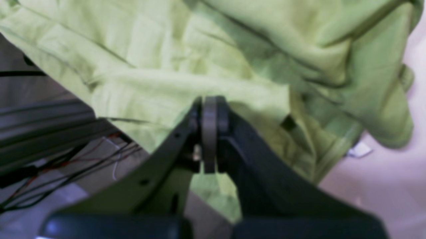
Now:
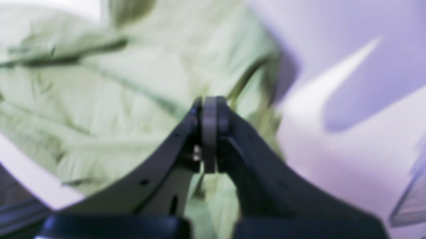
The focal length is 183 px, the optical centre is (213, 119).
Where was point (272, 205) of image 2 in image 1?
on the gripper
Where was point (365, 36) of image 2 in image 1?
out of view
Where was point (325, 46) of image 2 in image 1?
out of view
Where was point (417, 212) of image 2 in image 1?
out of view
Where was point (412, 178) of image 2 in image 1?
out of view
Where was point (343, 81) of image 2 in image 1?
out of view
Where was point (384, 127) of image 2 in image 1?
out of view
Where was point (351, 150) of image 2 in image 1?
out of view
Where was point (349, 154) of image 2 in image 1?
out of view
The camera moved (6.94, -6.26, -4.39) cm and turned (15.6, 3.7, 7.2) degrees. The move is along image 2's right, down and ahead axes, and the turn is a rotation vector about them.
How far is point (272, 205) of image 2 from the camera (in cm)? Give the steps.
In image 1: it moves with the camera, so can't triangulate
Estimated depth: about 5.4 cm
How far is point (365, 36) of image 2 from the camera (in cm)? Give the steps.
In image 1: out of view, so can't triangulate
Estimated depth: about 16.5 cm
